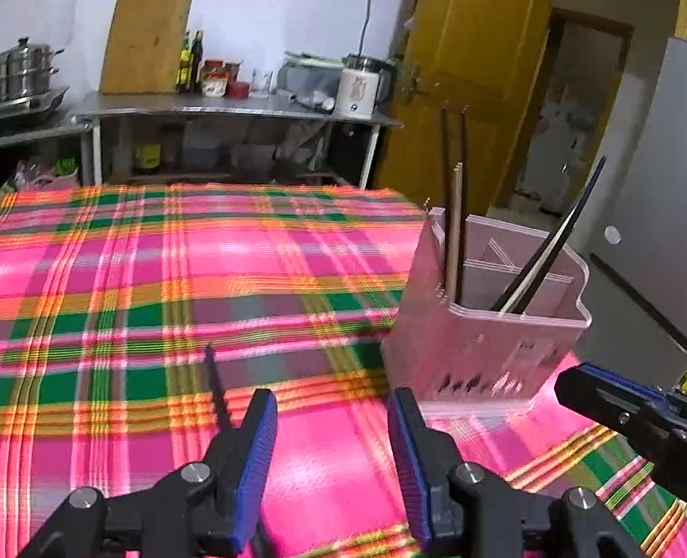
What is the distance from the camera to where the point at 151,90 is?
1243mm

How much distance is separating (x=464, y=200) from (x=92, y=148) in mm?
1182

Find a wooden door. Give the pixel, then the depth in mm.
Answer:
(468, 51), 1431 mm

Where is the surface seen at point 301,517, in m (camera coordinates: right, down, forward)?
(-0.025, 0.149, 0.208)

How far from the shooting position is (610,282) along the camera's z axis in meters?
0.96

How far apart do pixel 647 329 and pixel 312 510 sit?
1092 mm

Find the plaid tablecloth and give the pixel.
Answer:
(117, 320)

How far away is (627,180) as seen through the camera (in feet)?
2.89

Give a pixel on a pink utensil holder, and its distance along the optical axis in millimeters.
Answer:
(486, 333), 256 millimeters

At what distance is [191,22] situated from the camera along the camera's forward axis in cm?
121.3

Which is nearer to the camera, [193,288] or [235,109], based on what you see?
[193,288]

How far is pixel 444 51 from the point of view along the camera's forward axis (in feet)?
4.57

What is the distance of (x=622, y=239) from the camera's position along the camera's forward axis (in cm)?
92.0

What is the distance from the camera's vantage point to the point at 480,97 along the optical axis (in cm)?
161.3

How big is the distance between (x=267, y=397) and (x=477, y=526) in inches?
2.84

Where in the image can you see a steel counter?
(236, 111)

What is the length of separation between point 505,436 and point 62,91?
154.4cm

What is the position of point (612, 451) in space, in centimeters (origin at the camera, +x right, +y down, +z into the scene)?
(27.3, 16.8, 29.0)

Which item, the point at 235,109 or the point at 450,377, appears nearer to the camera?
the point at 450,377

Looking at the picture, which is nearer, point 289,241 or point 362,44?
point 289,241

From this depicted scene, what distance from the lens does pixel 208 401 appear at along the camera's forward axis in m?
0.27
